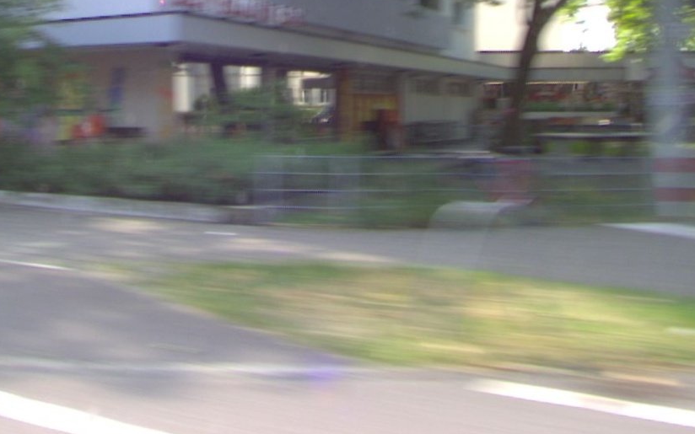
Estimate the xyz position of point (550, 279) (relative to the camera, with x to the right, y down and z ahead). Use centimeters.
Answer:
(173, 50, 771)

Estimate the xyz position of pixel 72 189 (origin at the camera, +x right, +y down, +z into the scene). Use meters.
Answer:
(-3.91, -0.35, 11.37)

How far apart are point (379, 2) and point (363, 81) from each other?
2697 mm

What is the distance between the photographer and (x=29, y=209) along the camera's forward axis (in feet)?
37.1

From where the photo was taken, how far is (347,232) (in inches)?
399

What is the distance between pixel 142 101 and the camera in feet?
58.6

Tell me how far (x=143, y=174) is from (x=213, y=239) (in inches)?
83.8

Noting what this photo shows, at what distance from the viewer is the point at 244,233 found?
9819mm

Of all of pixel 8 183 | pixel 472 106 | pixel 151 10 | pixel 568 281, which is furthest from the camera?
pixel 472 106

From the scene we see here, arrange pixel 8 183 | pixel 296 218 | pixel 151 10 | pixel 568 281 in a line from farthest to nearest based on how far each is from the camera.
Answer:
pixel 151 10 → pixel 8 183 → pixel 296 218 → pixel 568 281

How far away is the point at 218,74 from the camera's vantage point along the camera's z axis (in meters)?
22.8

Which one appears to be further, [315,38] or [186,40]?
[315,38]

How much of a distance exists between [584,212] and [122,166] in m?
6.25

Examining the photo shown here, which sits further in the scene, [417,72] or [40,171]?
[417,72]

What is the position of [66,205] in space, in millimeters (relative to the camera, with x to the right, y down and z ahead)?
(-3951, -127, 11255)

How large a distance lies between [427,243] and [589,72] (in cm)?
3348

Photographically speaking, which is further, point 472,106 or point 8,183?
point 472,106

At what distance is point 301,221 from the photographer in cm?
1045

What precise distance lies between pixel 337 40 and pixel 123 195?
53.4 feet

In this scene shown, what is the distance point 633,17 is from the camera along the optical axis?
123ft

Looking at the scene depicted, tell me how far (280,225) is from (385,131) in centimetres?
1872

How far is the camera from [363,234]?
9977 mm

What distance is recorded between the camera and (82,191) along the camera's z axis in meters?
11.2
